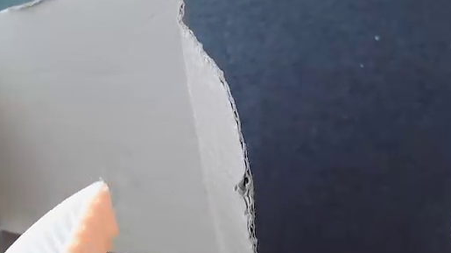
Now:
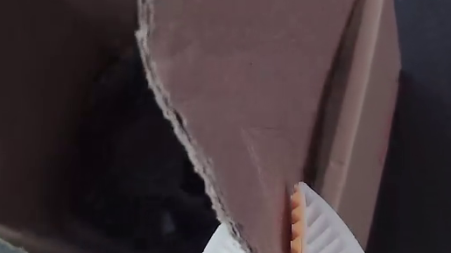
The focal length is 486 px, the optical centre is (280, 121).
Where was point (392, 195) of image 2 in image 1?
out of view
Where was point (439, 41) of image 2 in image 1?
[336, 245]
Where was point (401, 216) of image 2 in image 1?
out of view
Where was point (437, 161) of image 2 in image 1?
out of view
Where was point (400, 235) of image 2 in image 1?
out of view
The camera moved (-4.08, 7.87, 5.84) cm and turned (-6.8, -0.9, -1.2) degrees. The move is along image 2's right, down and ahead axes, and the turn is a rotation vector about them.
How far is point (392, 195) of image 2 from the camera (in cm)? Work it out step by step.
In image 1: out of view, so can't triangulate
Depth ≈ 21.5 cm
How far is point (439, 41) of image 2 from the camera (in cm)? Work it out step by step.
In image 1: (336, 245)
Lens distortion: too large to triangulate
Depth ≈ 22.0 cm
